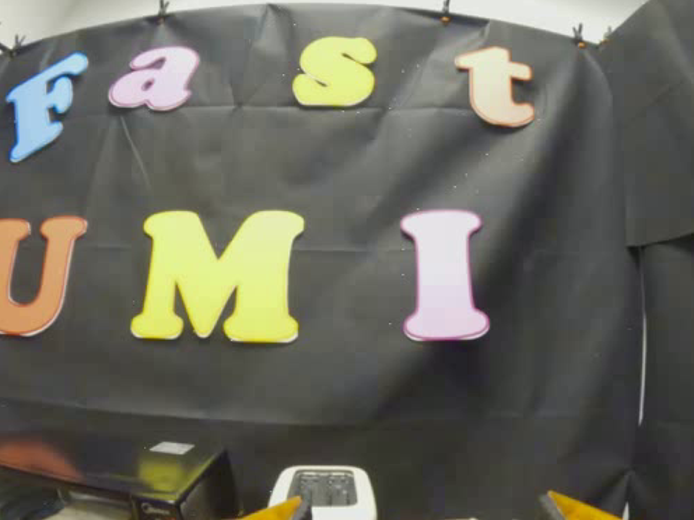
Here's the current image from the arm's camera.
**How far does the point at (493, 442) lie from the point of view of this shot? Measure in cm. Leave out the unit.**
80.4

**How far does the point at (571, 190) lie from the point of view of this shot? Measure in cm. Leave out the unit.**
94.7

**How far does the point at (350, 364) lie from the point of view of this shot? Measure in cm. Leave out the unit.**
85.0

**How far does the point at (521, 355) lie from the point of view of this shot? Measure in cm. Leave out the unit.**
85.4

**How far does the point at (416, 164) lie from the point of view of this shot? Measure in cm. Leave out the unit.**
95.7

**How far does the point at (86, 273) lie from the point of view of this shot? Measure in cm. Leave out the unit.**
85.8

